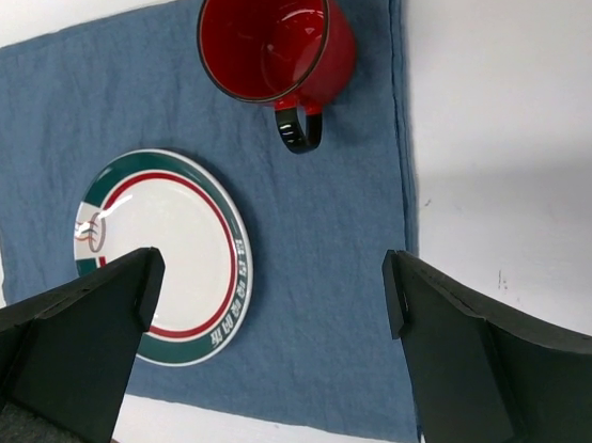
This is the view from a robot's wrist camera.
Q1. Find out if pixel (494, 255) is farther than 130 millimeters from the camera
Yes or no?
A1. Yes.

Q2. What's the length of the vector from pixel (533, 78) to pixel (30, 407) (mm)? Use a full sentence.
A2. The segment joining pixel (533, 78) and pixel (30, 407) has a length of 309 millimeters.

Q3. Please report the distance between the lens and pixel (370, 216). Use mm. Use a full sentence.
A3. From the look of it, pixel (370, 216) is 320 millimeters from the camera.

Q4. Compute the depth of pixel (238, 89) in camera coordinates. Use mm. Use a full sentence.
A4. Measured from the camera, pixel (238, 89) is 275 millimeters away.

